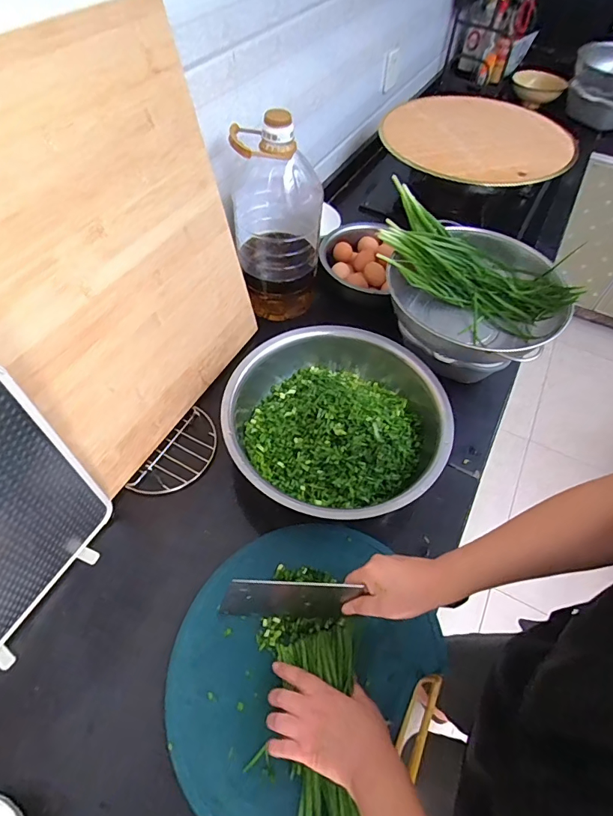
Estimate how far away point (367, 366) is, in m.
0.660
